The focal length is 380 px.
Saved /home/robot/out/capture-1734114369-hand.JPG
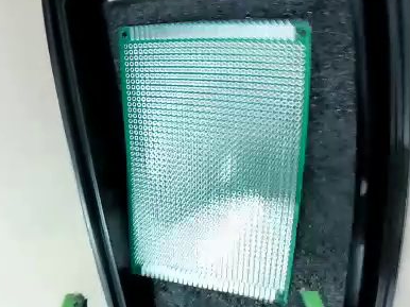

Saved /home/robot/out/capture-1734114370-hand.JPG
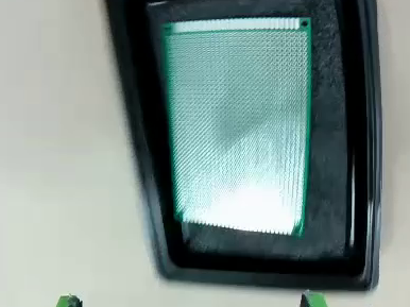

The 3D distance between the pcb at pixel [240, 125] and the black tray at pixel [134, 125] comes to 6.1 centimetres.
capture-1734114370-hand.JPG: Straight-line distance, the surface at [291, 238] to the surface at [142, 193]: 9.5 centimetres.
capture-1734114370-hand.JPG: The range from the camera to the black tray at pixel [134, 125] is 21.9 centimetres.
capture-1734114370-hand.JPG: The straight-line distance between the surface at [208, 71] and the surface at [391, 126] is 10.7 centimetres.
